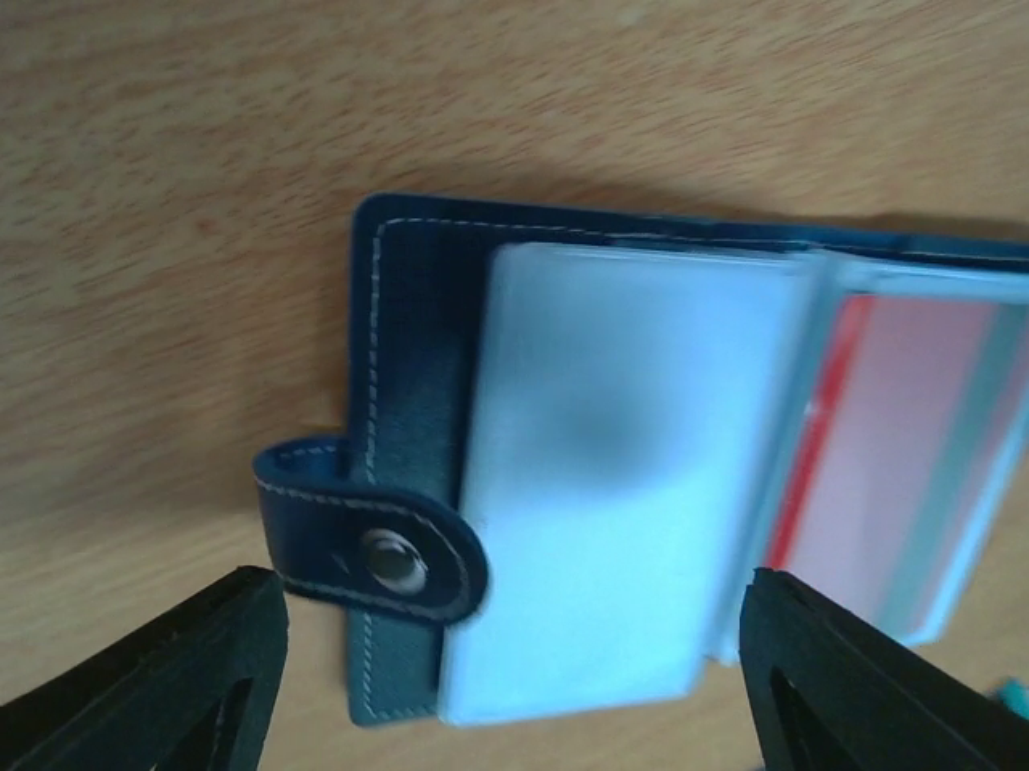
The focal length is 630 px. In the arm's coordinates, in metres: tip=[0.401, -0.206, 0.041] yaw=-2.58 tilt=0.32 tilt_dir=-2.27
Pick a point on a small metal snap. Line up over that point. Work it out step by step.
Small metal snap: at (394, 562)
Going straight down, the gripper lands at: (489, 550)
Gap right in the picture ~ -0.017 m
Gap up in the picture ~ 0.011 m
Picture right, in the arm's axes = (cos(yaw), sin(yaw)) = (cos(-2.58), sin(-2.58)) = (-0.846, -0.533)
Picture up, in the arm's axes = (-sin(yaw), cos(yaw)) = (0.533, -0.846)
Move = gap right * picture right + gap up * picture up = -0.017 * (-0.846, -0.533) + 0.011 * (0.533, -0.846) = (0.020, 0.000) m
Target = tip + move = (0.401, -0.206) + (0.020, 0.000) = (0.421, -0.206) m
Distance to move = sqrt(0.020**2 + 0.000**2) = 0.02000 m
Lined up already (within 0.02 m)? 0.02000 >= 0.02, so no
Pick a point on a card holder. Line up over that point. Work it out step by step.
Card holder: at (423, 249)
Going straight down, the gripper lands at: (489, 550)
Gap right in the picture ~ -0.008 m
Gap up in the picture ~ 0.051 m
Picture right, in the arm's axes = (cos(yaw), sin(yaw)) = (cos(-2.58), sin(-2.58)) = (-0.846, -0.533)
Picture up, in the arm's axes = (-sin(yaw), cos(yaw)) = (0.533, -0.846)
Move = gap right * picture right + gap up * picture up = -0.008 * (-0.846, -0.533) + 0.051 * (0.533, -0.846) = (0.034, -0.039) m
Target = tip + move = (0.401, -0.206) + (0.034, -0.039) = (0.435, -0.245) m
Distance to move = sqrt(0.034**2 + (-0.039)**2) = 0.052 m
Lined up already (within 0.02 m)? 0.052 >= 0.02, so no
